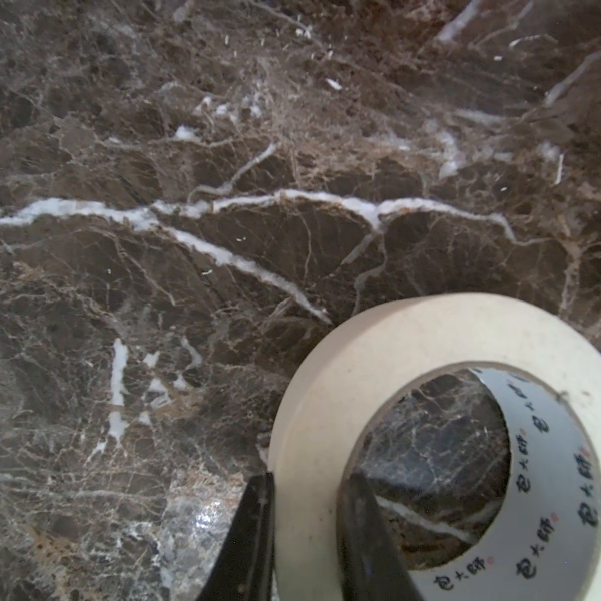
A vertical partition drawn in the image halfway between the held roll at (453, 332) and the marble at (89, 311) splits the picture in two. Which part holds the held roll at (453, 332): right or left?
right
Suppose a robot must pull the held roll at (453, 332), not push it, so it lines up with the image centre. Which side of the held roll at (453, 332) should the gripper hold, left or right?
left
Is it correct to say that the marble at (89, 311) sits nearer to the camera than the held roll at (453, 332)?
no
